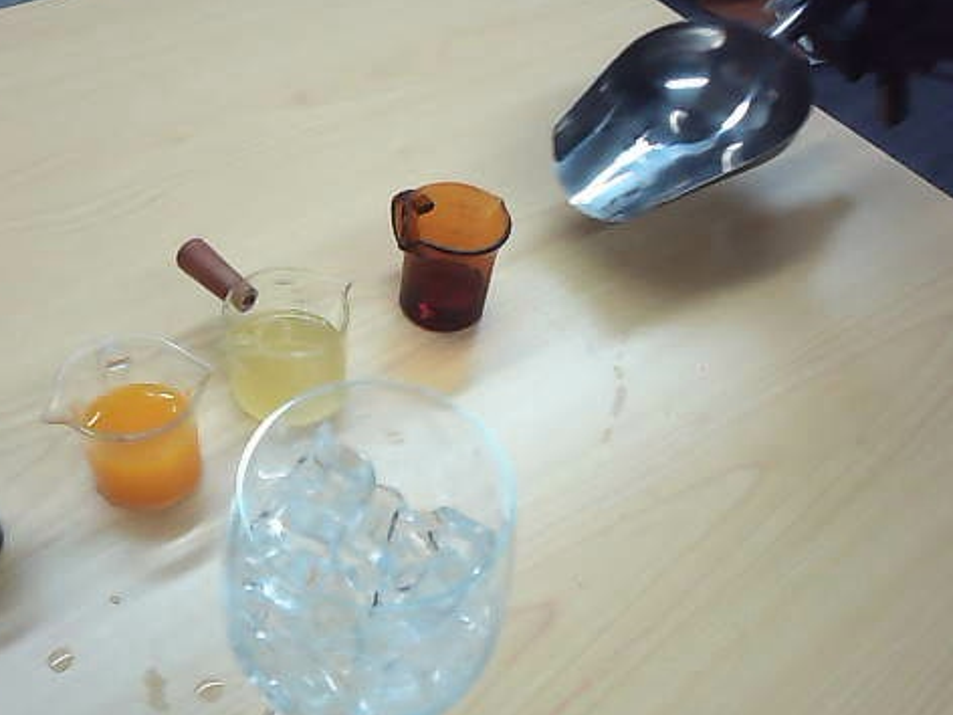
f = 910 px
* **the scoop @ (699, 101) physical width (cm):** 16.2
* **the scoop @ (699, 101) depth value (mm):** 563
